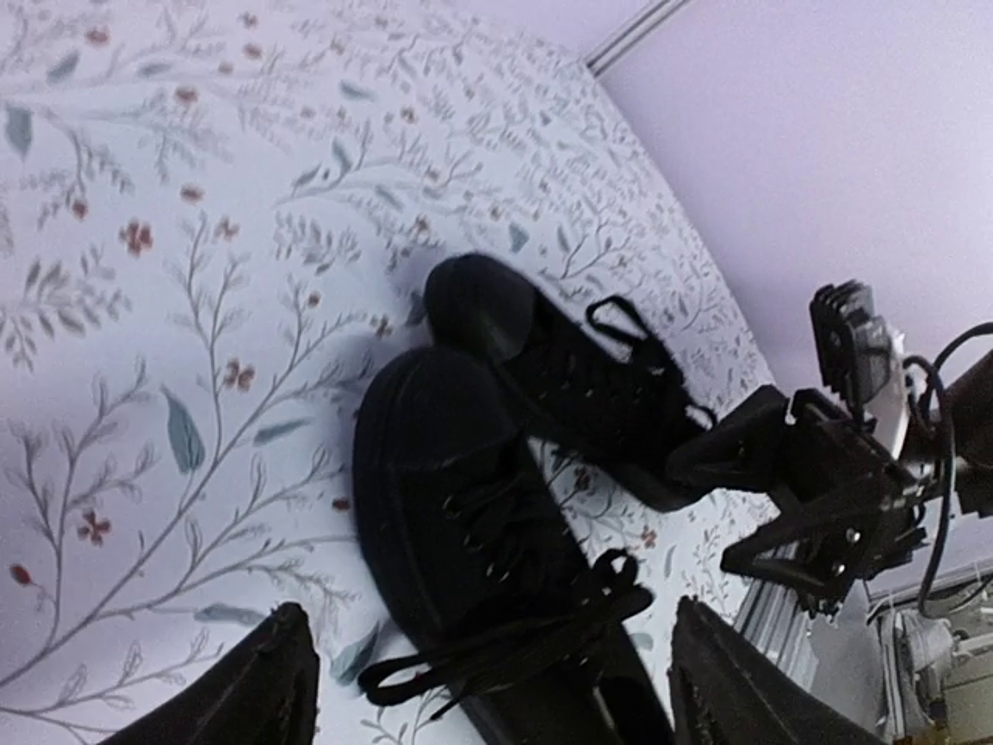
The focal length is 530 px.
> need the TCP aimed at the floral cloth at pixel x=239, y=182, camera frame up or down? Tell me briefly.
Up, toward the floral cloth.
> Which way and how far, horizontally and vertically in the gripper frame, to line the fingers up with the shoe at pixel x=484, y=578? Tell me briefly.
Move 0.3 cm to the left and 7.5 cm down.
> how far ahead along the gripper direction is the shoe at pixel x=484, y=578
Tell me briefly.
8.2 cm from the fingertips.
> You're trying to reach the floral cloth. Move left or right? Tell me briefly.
Should be left.
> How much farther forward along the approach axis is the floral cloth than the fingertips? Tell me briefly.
19.5 cm in the pointing direction.
